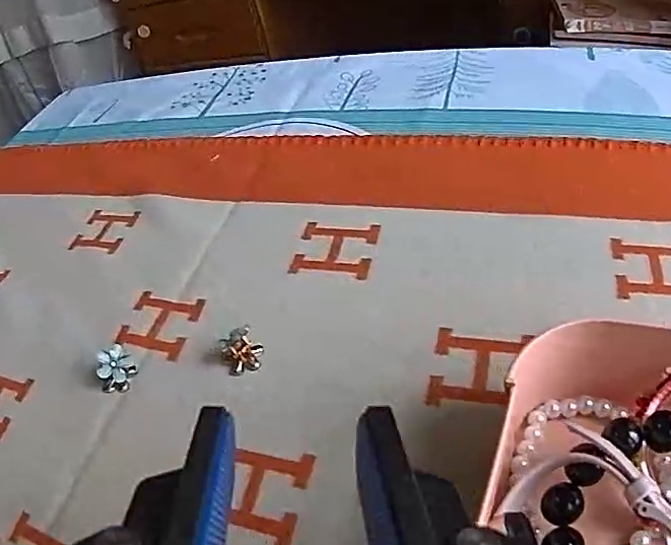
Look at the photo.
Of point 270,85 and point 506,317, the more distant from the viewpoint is point 270,85.
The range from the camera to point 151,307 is 34.2 cm.
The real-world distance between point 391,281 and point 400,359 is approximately 5.1 cm.
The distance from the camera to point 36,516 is 24.9 cm.
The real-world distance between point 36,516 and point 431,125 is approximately 34.7 cm.
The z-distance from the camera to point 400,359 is 28.1 cm.
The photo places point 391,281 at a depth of 31.8 cm.
